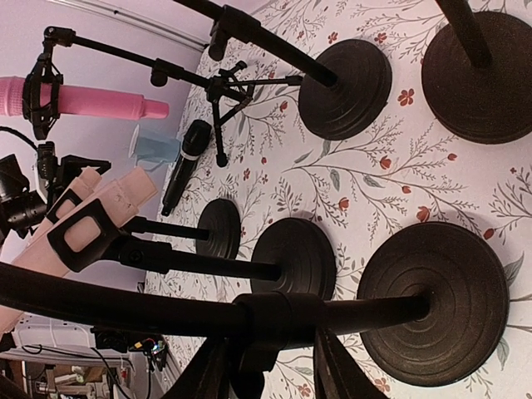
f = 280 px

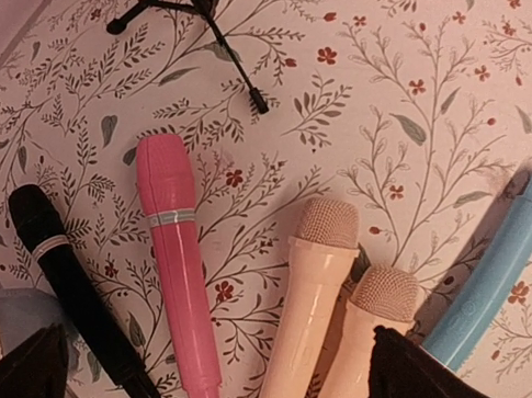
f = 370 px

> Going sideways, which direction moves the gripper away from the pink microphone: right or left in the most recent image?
Right.
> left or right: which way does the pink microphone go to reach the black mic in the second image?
Left.
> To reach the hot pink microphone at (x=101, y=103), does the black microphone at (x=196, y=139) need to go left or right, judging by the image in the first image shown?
Left.
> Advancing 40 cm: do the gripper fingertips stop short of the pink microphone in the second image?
No.
